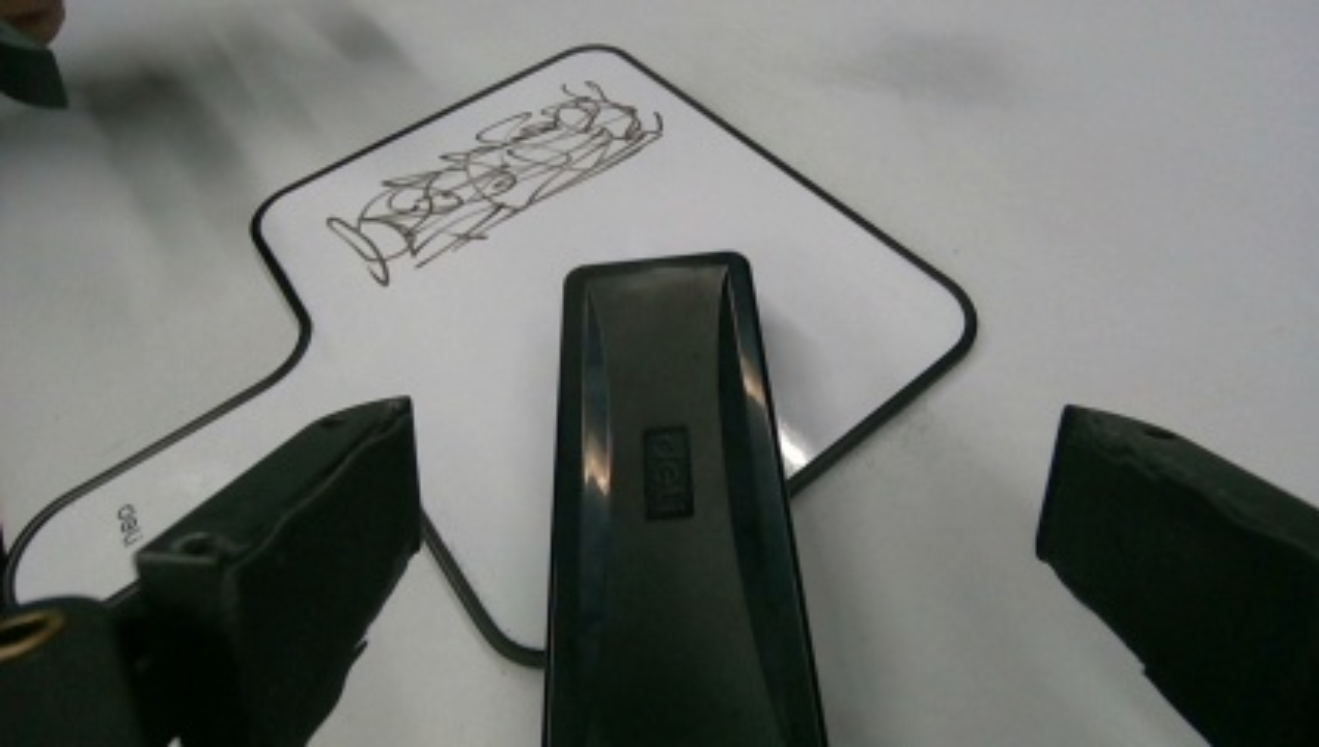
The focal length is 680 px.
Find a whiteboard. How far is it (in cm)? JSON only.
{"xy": [580, 169], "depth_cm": 24.3}
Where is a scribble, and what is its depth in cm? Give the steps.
Location: (542, 150)
Edge pixels: (356, 251), (627, 106)
Size in pixels = sqrt((627 - 356)**2 + (251 - 106)**2) = 307 px
Physical size ~ 11.4 cm
Distance from the camera = focal length * physical size / size in pixels = 680 * 11.4 / 307 = 25.3 cm
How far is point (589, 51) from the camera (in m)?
0.29
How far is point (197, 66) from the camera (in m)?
0.32
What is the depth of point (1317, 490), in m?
0.16
